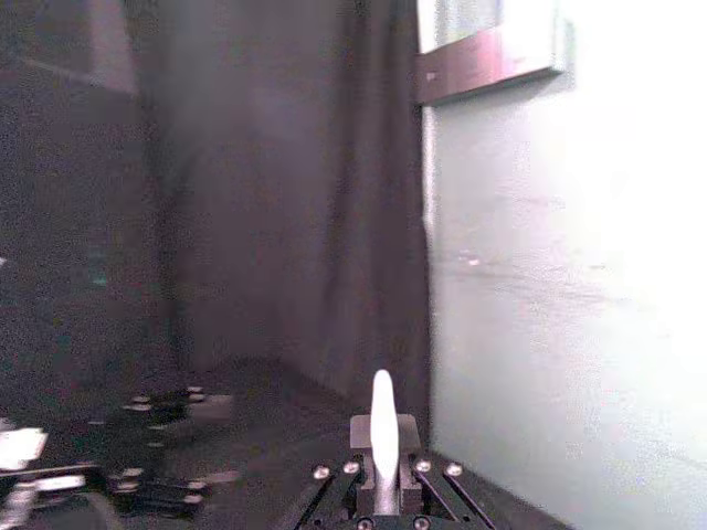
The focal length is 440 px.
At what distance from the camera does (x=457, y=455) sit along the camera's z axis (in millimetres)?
865

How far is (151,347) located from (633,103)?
822 mm

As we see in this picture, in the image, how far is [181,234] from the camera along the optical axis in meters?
0.745

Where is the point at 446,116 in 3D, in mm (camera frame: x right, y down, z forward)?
(176, -280, 811)

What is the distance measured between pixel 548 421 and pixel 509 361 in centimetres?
11.1

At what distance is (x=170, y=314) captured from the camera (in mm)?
757

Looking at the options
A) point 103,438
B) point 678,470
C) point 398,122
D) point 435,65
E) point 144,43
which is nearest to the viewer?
point 103,438

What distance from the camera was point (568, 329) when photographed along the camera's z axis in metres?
0.669

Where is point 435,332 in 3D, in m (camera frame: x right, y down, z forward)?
(0.168, 0.136, 0.884)

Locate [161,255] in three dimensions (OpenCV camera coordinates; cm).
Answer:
(-32.3, -1.8, 73.3)

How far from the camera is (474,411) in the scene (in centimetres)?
82.5

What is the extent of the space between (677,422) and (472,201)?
1.456 ft

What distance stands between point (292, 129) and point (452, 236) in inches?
14.09

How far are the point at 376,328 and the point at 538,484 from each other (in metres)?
0.392

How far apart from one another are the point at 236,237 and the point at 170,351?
0.233 metres

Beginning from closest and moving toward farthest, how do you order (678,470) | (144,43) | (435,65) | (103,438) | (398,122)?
(103,438), (678,470), (144,43), (435,65), (398,122)

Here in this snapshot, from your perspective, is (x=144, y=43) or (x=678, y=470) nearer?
(x=678, y=470)

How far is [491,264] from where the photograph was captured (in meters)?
0.769

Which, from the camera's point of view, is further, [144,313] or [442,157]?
[442,157]

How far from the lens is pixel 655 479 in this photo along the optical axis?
0.594m

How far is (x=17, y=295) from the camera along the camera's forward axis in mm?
637

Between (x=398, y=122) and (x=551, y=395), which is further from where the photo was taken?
(x=398, y=122)

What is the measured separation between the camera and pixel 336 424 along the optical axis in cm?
57.2
